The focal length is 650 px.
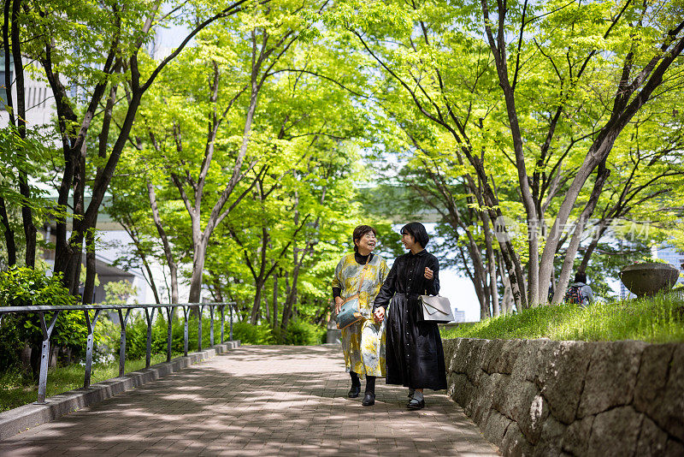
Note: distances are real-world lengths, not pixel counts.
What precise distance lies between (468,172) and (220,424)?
1092 cm

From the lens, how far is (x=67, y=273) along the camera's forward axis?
10594mm

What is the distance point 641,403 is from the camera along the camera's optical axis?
2660 millimetres

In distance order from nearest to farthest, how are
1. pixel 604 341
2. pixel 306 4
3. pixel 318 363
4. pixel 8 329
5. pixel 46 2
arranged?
pixel 604 341 → pixel 8 329 → pixel 46 2 → pixel 318 363 → pixel 306 4

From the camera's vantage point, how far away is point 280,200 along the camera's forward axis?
855 inches

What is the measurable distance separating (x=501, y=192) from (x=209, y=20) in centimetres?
1921

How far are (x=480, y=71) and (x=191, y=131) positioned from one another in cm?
802

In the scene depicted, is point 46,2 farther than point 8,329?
Yes

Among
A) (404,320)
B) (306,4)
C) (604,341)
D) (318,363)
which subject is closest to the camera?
(604,341)

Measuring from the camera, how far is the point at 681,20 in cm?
982

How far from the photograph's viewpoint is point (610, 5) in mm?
10555

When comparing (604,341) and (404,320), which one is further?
(404,320)

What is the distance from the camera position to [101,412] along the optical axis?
20.1 feet

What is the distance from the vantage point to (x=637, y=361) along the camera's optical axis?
2.79 metres

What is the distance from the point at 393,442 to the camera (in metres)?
4.79

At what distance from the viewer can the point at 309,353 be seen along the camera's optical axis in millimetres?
14438

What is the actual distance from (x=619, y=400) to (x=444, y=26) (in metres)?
11.8

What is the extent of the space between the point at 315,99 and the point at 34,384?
10908 millimetres

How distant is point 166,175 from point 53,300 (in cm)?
914

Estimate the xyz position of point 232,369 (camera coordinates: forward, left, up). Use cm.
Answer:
(1042, 176, -227)

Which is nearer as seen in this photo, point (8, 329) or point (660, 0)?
point (8, 329)

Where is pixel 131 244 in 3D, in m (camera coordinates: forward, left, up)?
(23.17, 7.55, -0.57)

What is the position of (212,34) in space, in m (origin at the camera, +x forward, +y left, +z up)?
(15.30, 3.06, 4.58)
